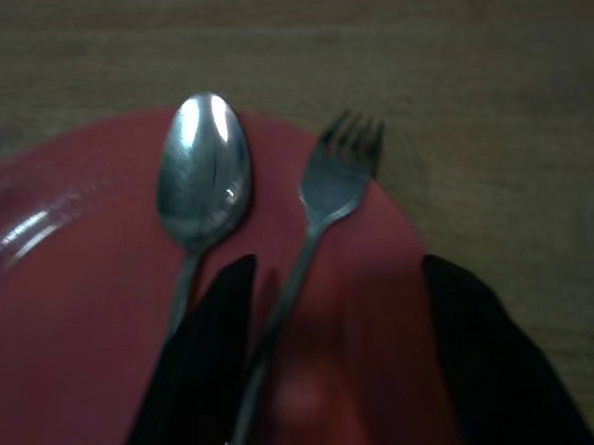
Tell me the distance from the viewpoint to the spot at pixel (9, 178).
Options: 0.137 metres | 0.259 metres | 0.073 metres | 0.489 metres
0.137 metres

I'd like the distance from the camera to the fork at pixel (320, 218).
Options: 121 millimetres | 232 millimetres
121 millimetres

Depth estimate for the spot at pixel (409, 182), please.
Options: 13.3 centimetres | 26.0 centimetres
13.3 centimetres

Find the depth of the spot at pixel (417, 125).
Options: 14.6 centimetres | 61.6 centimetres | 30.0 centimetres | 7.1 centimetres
14.6 centimetres

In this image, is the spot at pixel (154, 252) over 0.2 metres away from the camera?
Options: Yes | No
No

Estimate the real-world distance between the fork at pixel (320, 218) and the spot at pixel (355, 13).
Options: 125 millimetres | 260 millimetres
125 millimetres

